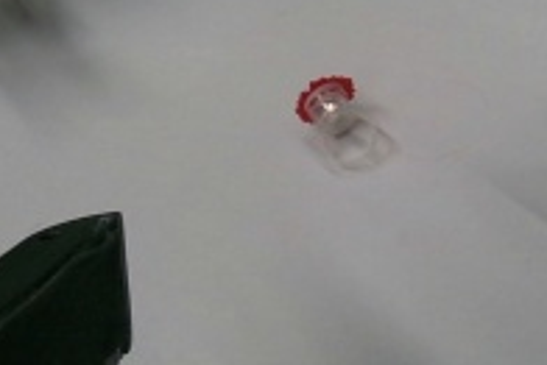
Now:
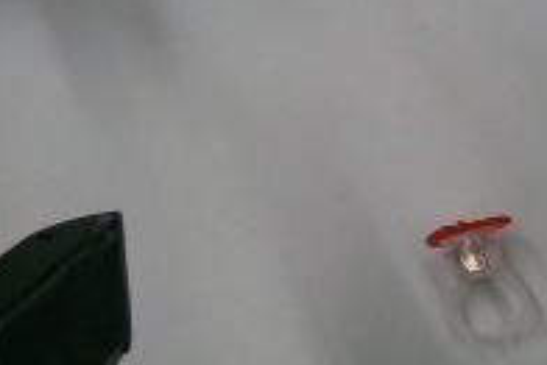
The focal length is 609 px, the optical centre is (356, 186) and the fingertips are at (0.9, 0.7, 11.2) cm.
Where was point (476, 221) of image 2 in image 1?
[323, 79]
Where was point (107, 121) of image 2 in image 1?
[57, 134]
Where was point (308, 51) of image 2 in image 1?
[203, 48]
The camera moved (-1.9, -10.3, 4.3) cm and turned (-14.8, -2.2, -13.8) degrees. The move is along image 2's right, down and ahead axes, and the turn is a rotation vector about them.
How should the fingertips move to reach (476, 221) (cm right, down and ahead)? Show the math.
Match in image 1: (323, 79)
Lens distortion: small
Corrected for the turn = (323, 79) rotated by (14.8, 2.2, 13.8) degrees = (393, -96)
Shift in y = -96 - 221 = -317 px
Pixels from centre = -96 - 186 = -282 px
Depth = (focal length · move down - pixels from centre · move ahead) / shift = (609 · (-10.3) - (-282) · 4.3) / (-317) = (-6272.7 - (-1212.6)) / (-317) = -5060.1 / (-317) = 16.0 cm
Right of the camera = (x - centre x) · depth / focal length = (476 - 356) · 16.0 / 609 = 3.2 cm
Down from the camera = (y - centre y) · depth / focal length = (221 - 186) · 16.0 / 609 = 0.9 cm
Offset = (right, down, depth) - fingertips = (3.2, 0.9, 16.0) - (0.9, 0.7, 11.2) = (2.3, 0.2, 4.8) cm
Is that point where the fingertips would close? no
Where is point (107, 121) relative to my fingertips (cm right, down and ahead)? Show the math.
Match in image 1: (57, 134)
Lens distortion: small
Corrected for the turn = (57, 134) rotated by (14.8, 2.2, 13.8) degrees = (106, -101)
Shift in y = -101 - 121 = -222 px
Pixels from centre = -101 - 186 = -287 px
Depth = (focal length · move down - pixels from centre · move ahead) / shift = (609 · (-10.3) - (-287) · 4.3) / (-222) = (-6272.7 - (-1234.1)) / (-222) = -5038.6 / (-222) = 22.7 cm
Right of the camera = (x - centre x) · depth / focal length = (107 - 356) · 22.7 / 609 = -9.3 cm
Down from the camera = (y - centre y) · depth / focal length = (121 - 186) · 22.7 / 609 = -2.4 cm
Offset = (right, down, depth) - fingertips = (-9.3, -2.4, 22.7) - (0.9, 0.7, 11.2) = (-10.2, -3.1, 11.5) cm
Is that point where the fingertips would close? no
